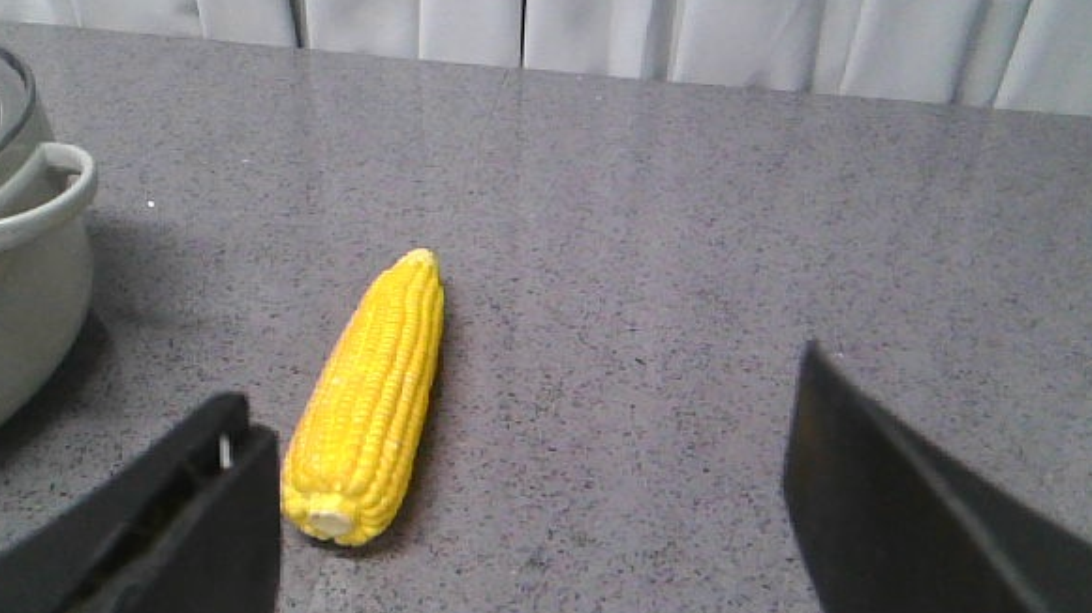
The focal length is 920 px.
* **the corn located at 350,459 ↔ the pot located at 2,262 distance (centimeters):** 16.5
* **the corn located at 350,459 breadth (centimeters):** 4.8
